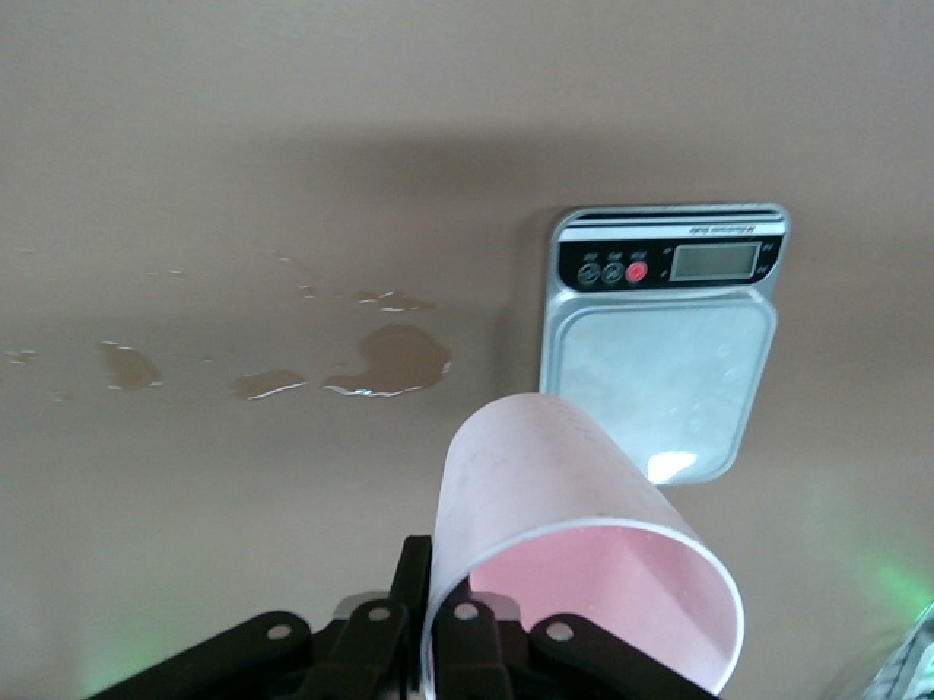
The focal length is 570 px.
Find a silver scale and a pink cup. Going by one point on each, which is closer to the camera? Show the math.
Silver scale: at (660, 312), depth ≈ 33.7 cm
Pink cup: at (552, 524), depth ≈ 11.6 cm
Comparison: 11.6 < 33.7
Closer: pink cup
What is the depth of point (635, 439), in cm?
38.1
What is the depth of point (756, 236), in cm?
33.4
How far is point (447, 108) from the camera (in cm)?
29.2
